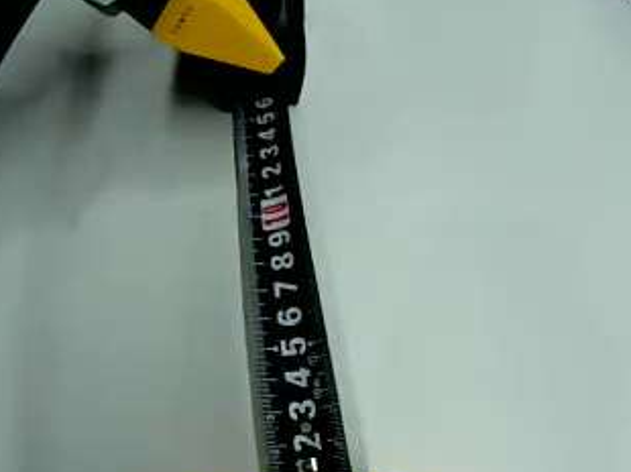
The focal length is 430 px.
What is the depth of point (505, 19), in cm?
22.2
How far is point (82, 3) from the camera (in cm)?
25.8
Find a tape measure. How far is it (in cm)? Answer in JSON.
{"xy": [296, 391], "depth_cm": 11.7}
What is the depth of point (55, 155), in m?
0.187
